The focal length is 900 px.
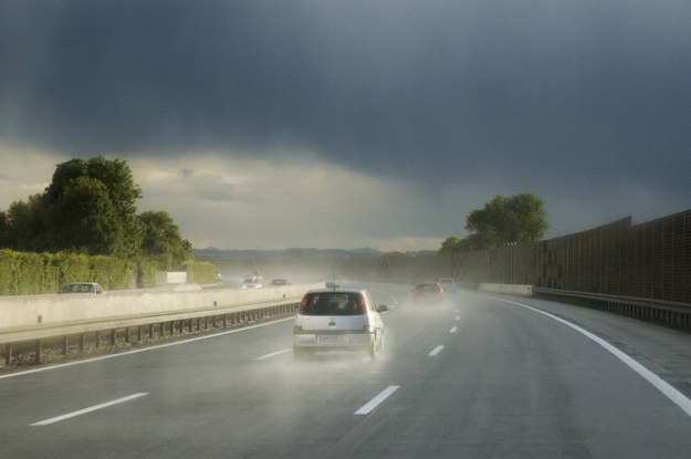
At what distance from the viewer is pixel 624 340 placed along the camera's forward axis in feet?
74.3

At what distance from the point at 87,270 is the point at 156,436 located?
50.0 metres

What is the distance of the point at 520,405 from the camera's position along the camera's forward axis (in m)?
11.1

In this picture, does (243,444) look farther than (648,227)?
No

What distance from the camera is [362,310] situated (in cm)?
1659

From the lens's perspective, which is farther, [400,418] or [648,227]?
[648,227]

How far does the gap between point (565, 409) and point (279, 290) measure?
94.8 ft

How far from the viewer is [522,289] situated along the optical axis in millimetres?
71312

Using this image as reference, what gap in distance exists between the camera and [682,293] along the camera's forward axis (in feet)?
97.8

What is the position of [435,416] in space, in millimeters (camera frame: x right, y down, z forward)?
(1009, 2106, 10133)

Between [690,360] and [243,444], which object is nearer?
[243,444]

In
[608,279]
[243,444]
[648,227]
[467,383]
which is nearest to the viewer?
[243,444]

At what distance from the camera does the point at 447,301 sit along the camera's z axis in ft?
181

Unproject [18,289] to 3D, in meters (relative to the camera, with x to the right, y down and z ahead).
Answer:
(-16.47, 3.00, 45.25)

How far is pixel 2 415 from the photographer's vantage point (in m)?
10.5

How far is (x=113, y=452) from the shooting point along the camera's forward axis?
7980 mm

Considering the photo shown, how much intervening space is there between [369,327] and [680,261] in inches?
698

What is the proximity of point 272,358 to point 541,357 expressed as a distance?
5331 mm

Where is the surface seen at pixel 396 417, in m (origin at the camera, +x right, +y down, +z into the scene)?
(0.57, 2.11, 10.07)

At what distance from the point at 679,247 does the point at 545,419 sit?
2285cm

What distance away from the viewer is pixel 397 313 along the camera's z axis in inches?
1542

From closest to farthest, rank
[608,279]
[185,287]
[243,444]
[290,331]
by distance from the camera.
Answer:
[243,444] < [290,331] < [608,279] < [185,287]

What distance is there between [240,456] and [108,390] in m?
5.58
